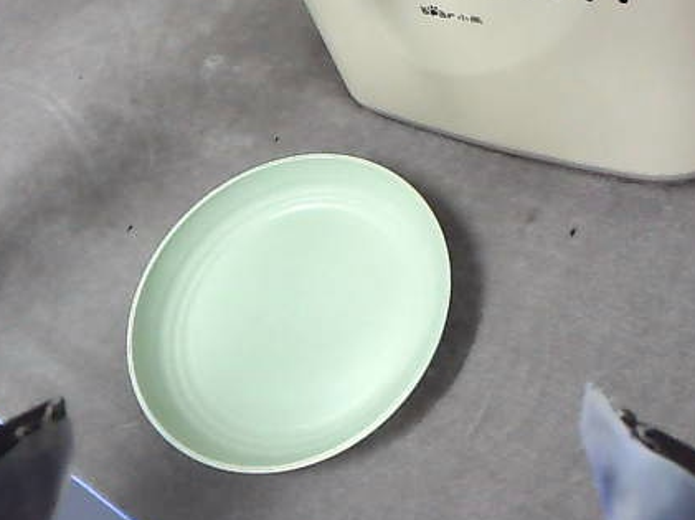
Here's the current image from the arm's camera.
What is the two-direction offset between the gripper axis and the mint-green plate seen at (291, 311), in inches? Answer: Shift 1.0 inches to the left and 4.2 inches down.
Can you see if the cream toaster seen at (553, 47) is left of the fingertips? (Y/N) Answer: N.
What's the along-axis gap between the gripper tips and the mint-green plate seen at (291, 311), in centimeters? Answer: Around 28.8 centimeters to go.
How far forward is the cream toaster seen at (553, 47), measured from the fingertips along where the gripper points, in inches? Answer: 9.1 inches along the approach axis.
